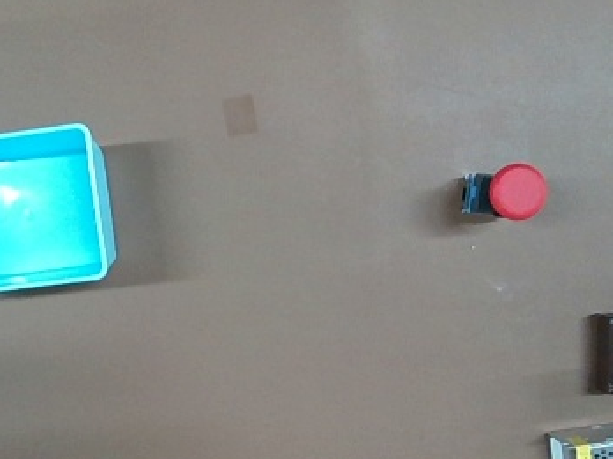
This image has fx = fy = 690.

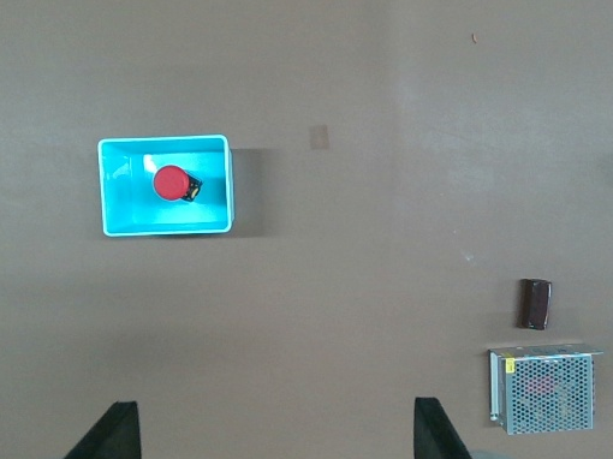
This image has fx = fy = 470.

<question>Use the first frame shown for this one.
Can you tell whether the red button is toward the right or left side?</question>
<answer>Right</answer>
